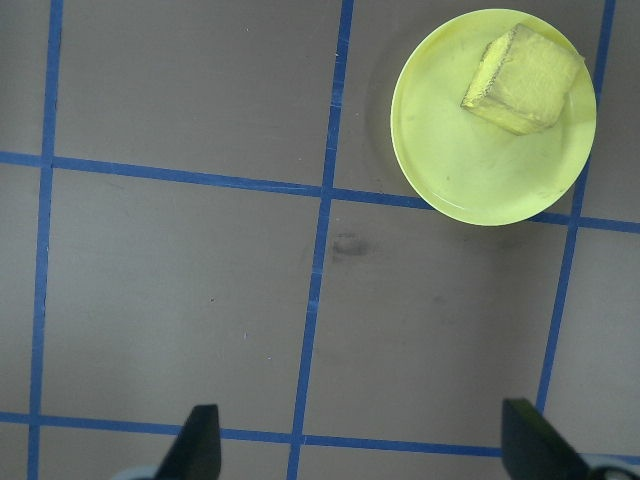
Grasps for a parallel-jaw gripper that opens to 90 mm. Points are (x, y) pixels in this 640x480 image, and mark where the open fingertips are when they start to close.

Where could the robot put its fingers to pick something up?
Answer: [[477, 52], [543, 134]]

